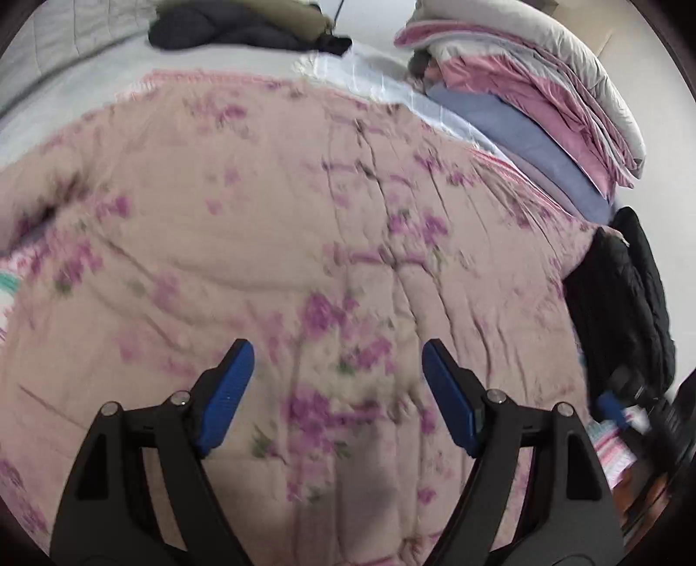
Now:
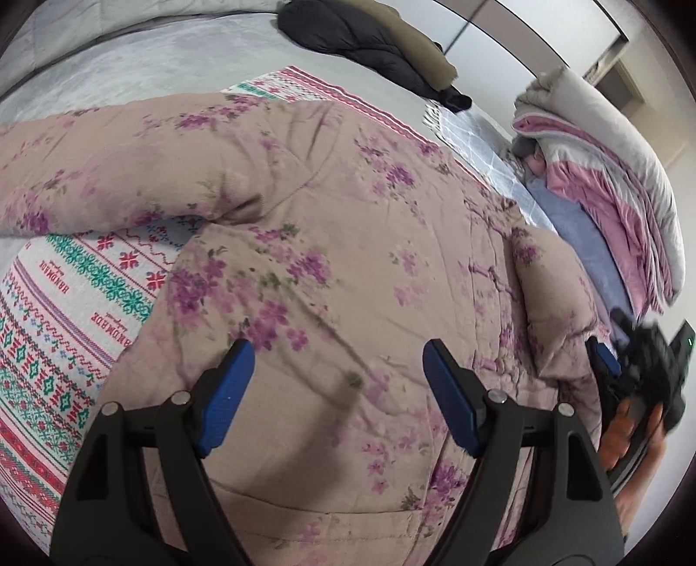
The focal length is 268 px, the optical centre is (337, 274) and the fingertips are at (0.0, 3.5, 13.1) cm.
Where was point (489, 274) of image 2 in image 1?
[355, 166]
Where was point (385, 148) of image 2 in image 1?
[221, 97]
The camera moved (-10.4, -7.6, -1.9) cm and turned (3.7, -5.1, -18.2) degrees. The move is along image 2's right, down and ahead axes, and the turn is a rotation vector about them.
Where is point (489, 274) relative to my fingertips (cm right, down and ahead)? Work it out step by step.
In image 1: (355, 166)
Lens distortion: too large to triangulate
Estimated depth ≈ 27.9 cm
Right of the camera ≈ 17.9 cm
Down from the camera ≈ -0.1 cm
Offset = (right, down, depth) - fingertips = (17.9, -0.1, 27.9) - (0.0, 3.5, 13.1) = (17.9, -3.6, 14.8) cm
Would the fingertips close on that exact spot? no
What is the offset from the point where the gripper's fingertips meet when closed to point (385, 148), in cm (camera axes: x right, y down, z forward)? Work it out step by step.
In image 1: (221, 97)
Lens distortion: too large to triangulate
Estimated depth ≈ 29.0 cm
Right of the camera ≈ 5.7 cm
Down from the camera ≈ -15.0 cm
Offset = (right, down, depth) - fingertips = (5.7, -15.0, 29.0) - (0.0, 3.5, 13.1) = (5.7, -18.5, 15.9) cm
Would the fingertips close on that exact spot? no
